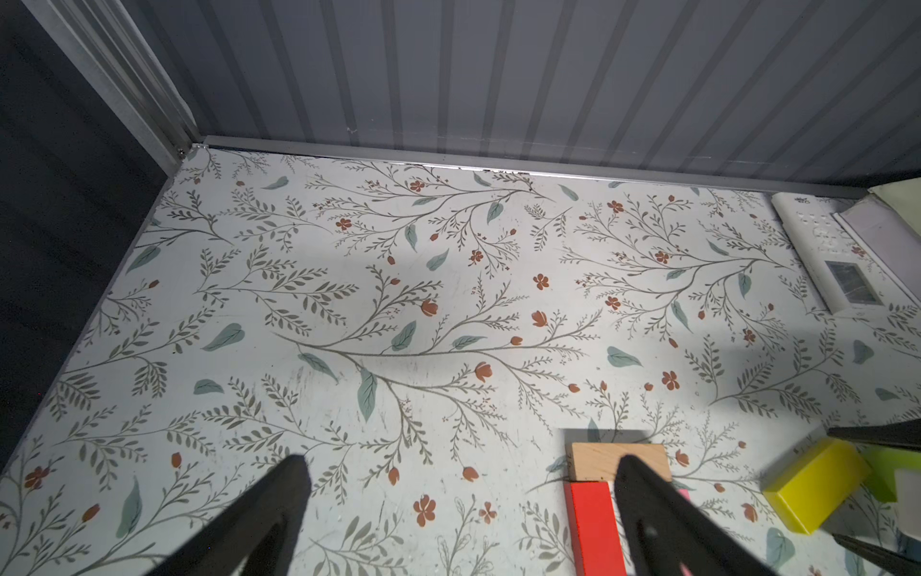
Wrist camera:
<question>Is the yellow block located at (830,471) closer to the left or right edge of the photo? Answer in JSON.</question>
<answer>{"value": "right"}</answer>
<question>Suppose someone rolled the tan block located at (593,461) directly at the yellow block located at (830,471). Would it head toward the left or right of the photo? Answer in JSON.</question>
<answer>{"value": "right"}</answer>
